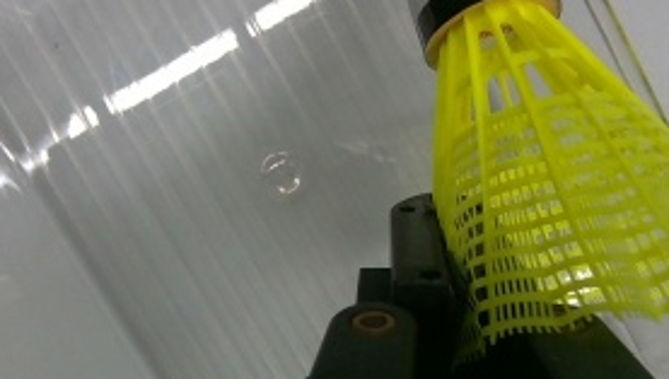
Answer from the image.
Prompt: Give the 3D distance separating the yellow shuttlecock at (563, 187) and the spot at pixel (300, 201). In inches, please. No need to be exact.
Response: 4in

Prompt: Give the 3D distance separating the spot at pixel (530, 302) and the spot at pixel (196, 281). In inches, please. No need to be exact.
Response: 5in

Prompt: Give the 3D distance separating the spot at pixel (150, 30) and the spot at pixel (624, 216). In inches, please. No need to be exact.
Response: 6in

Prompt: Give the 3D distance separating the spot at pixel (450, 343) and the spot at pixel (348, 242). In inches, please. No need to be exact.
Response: 4in

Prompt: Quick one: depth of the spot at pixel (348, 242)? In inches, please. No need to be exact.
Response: 7in

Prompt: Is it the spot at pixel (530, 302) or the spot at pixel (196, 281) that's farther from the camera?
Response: the spot at pixel (196, 281)

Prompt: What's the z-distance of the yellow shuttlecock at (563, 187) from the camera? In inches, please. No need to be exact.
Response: 3in

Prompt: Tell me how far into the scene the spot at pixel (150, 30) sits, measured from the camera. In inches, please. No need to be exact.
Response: 7in

